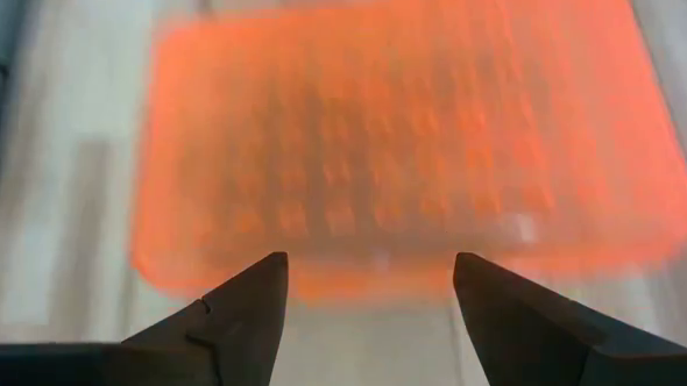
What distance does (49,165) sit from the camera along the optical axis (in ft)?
0.735

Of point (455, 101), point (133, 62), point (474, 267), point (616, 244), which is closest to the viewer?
point (474, 267)

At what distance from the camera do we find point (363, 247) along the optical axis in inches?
7.40

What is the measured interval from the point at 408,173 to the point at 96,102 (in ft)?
0.645

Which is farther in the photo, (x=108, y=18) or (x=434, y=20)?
(x=108, y=18)

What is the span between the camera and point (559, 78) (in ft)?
0.663

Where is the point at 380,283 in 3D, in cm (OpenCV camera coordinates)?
(1.8, 4.4, 18.2)

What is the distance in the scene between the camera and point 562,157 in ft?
0.623

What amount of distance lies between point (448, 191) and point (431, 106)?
0.158ft

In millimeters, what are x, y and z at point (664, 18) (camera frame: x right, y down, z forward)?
(170, -93, 205)

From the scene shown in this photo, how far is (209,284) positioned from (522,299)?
159 millimetres

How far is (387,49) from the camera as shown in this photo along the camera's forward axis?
0.717ft

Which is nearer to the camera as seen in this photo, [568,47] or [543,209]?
[543,209]

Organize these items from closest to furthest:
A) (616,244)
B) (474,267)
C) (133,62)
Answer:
(474,267), (616,244), (133,62)

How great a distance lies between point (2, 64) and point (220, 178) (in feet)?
0.605

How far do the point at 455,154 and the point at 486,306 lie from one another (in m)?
0.120

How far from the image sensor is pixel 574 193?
184 millimetres

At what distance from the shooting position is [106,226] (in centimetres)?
20.8

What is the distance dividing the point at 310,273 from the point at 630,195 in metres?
0.158

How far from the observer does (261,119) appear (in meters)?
0.215

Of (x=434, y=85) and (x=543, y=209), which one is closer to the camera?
(x=543, y=209)

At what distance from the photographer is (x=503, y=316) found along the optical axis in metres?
0.081

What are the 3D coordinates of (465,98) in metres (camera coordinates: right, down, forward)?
(0.065, -0.051, 0.205)
